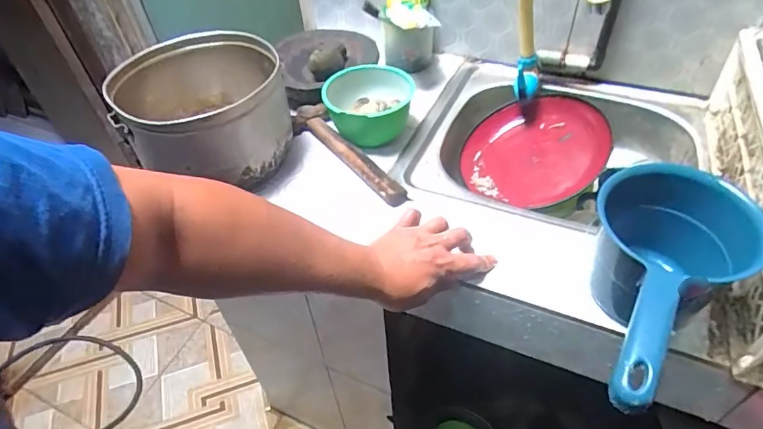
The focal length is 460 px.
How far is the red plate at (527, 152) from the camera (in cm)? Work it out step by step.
Edge pixels: (460, 152), (611, 152)
Real size ≈ 23.4 cm
Apparent size = 611 - 460 = 151 px
Depth = focal length · real size / apparent size = 460 · 23.4 / 151 = 71.3 cm
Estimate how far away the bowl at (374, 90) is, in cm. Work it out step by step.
Edge pixels: (321, 91), (415, 91)
Real size ≈ 14.5 cm
Apparent size = 415 - 321 = 94 px
Depth = focal length · real size / apparent size = 460 · 14.5 / 94 = 71.0 cm
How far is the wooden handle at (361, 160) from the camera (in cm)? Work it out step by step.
Edge pixels: (312, 118), (403, 203)
Real size ≈ 18.1 cm
Apparent size = √((403 - 312)² + (203 - 118)²) = 125 px
Depth = focal length · real size / apparent size = 460 · 18.1 / 125 = 66.6 cm
